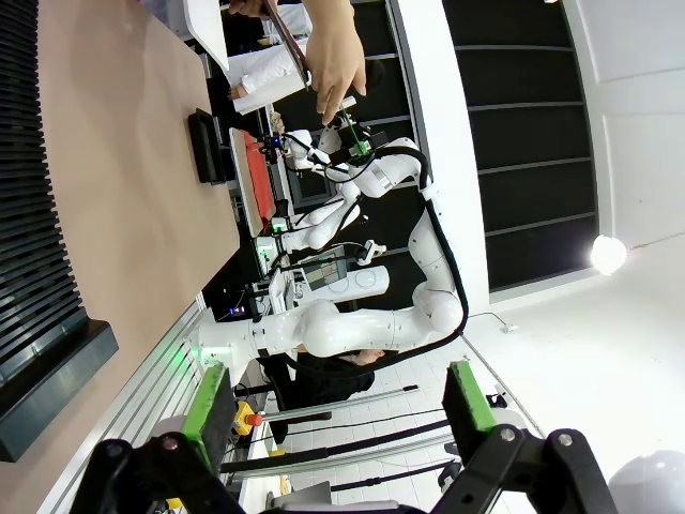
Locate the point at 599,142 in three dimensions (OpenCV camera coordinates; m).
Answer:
(3.787, -1.760, 4.622)

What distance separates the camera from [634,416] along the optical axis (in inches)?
101.78

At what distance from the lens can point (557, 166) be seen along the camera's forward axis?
192.30 inches

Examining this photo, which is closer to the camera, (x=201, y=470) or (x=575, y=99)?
(x=201, y=470)

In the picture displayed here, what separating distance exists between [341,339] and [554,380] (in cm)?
347.1

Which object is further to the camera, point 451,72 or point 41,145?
point 451,72

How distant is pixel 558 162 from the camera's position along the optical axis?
485.7 cm

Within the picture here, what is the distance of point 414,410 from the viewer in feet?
12.412

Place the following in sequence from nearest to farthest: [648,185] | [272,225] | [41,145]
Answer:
1. [41,145]
2. [272,225]
3. [648,185]

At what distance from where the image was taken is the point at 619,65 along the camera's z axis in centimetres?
365.1

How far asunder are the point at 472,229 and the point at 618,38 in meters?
3.379

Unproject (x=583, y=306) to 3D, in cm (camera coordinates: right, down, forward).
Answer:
(329.9, 59.9, 456.0)

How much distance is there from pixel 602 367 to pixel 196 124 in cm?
424.0

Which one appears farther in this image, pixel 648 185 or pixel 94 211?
pixel 648 185

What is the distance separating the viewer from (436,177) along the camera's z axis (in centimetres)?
465.5

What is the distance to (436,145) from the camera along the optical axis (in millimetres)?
4532

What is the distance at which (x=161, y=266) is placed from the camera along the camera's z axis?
558 mm

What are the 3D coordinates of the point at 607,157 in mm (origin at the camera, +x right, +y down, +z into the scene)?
(3849, -1521, 4557)

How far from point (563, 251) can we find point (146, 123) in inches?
236.04

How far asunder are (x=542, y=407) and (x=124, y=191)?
378.5cm

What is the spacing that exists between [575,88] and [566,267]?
8.995 ft

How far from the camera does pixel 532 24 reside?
4245 mm

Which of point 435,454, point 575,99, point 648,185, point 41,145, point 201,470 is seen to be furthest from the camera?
point 575,99
